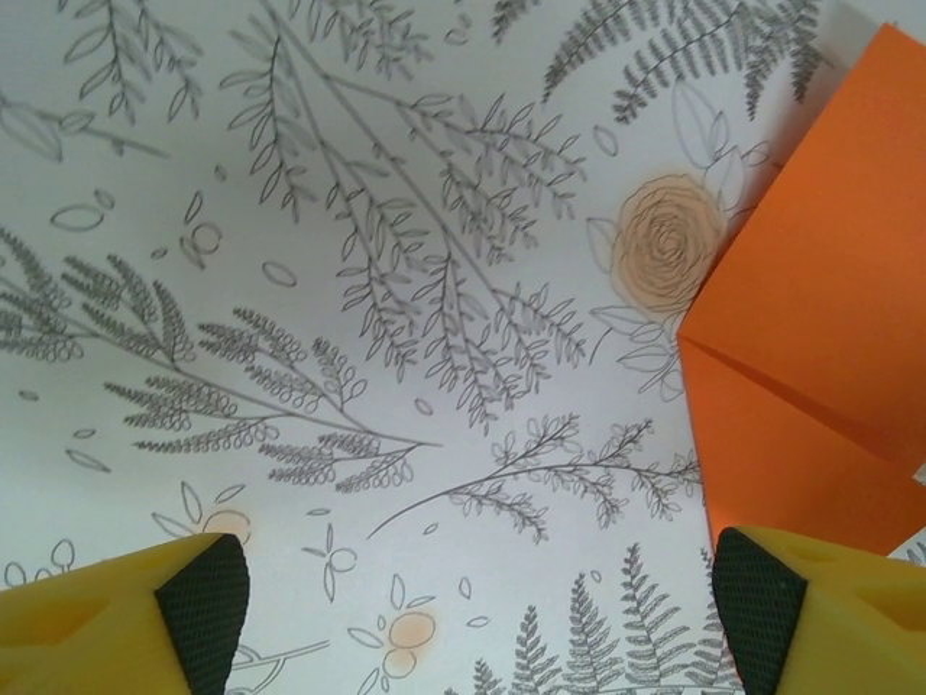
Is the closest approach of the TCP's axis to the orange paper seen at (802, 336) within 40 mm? no
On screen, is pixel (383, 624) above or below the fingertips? Pixel (383, 624) appears below the fingertips in the frame.
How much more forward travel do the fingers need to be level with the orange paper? It's 91 mm.
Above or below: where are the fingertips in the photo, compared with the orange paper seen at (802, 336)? In the photo, the fingertips are below the orange paper seen at (802, 336).
